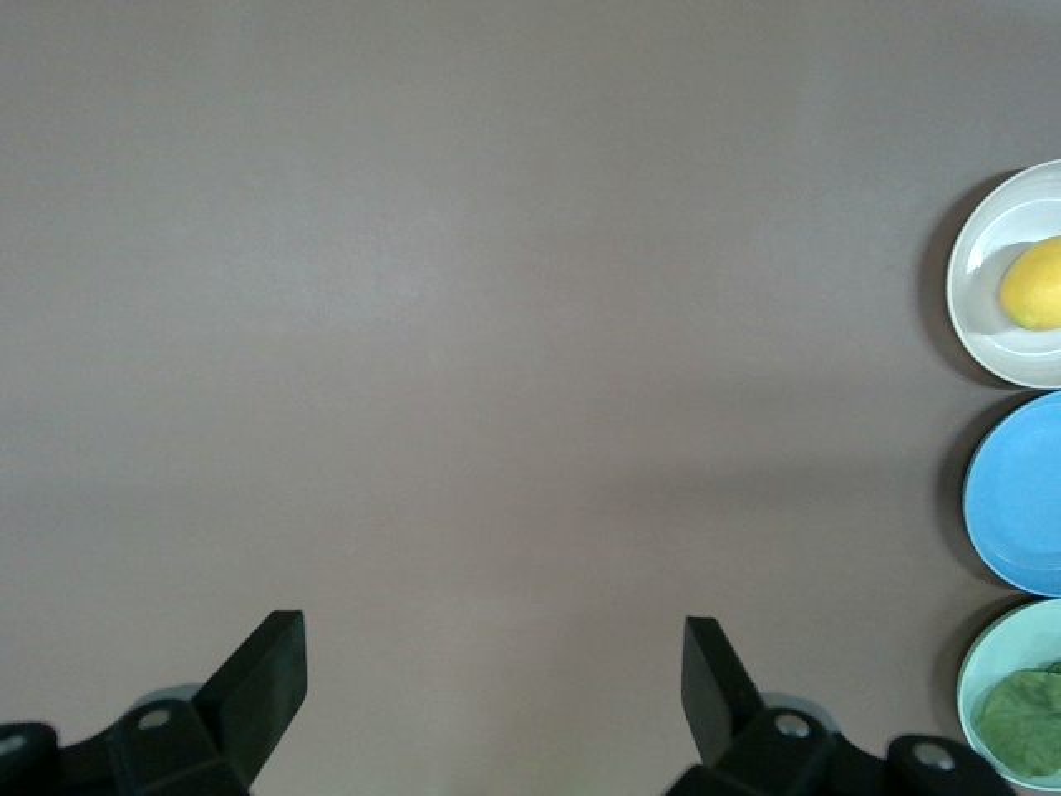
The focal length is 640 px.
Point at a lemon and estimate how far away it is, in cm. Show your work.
Position in the image: (1036, 282)
Opposite edges: (1029, 249), (1029, 329)
Span in the image = 329 - 249 = 80 px
Physical span ≈ 6.7 cm
Depth = focal length * physical span / span in the image = 640 * 6.7 / 80 = 53.6 cm
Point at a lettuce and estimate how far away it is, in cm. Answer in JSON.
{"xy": [1020, 722], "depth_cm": 60.7}
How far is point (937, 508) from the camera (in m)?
0.603
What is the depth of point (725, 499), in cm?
60.3
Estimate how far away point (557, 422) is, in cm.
59.5
